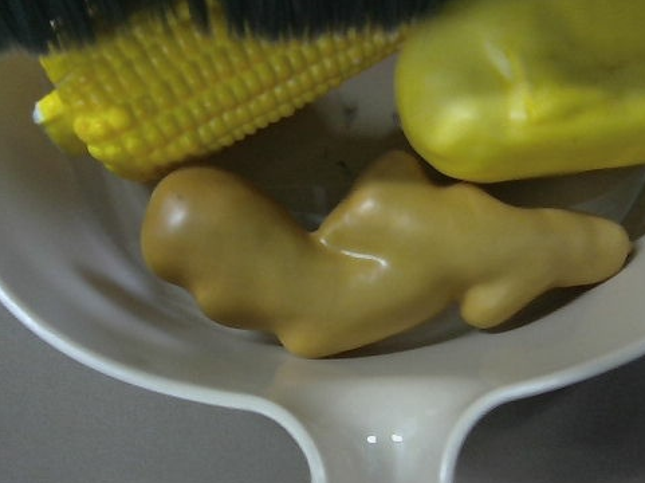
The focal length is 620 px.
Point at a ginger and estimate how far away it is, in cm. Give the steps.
Position in the image: (366, 256)
Edge pixels: (153, 270), (625, 232)
Size in pixels = sqrt((625 - 153)**2 + (270 - 232)**2) = 474 px
True size ~ 13.0 cm
Depth = focal length * true size / size in pixels = 620 * 13.0 / 474 = 17.0 cm
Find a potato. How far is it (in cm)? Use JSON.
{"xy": [581, 75], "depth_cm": 14.3}
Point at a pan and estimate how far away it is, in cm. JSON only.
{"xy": [380, 446], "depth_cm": 15.4}
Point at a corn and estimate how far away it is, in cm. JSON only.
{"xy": [205, 90], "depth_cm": 15.9}
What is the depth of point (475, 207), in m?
0.165
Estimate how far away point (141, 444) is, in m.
0.207
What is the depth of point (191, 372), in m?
0.165
